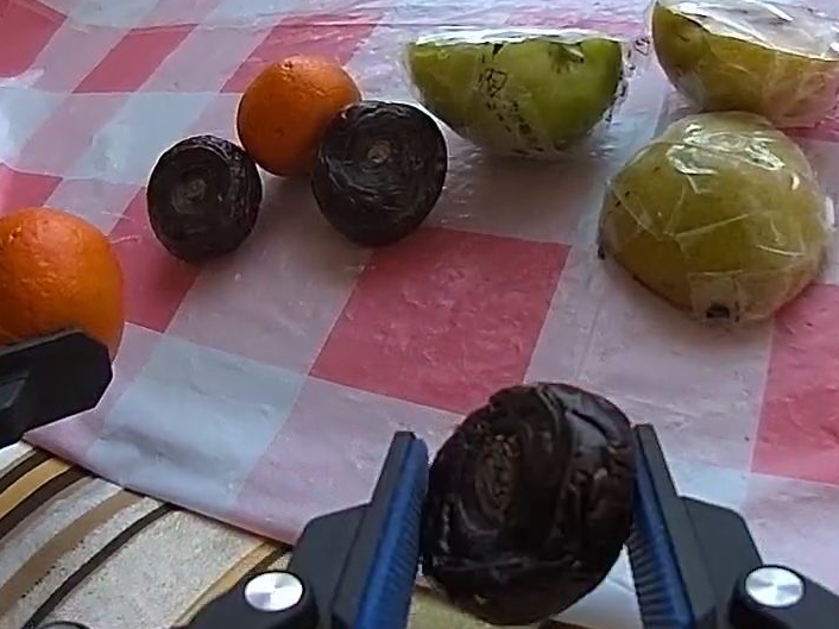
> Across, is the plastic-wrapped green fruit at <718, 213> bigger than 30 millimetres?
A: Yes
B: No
A
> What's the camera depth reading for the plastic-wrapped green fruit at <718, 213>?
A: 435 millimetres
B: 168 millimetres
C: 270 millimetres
B
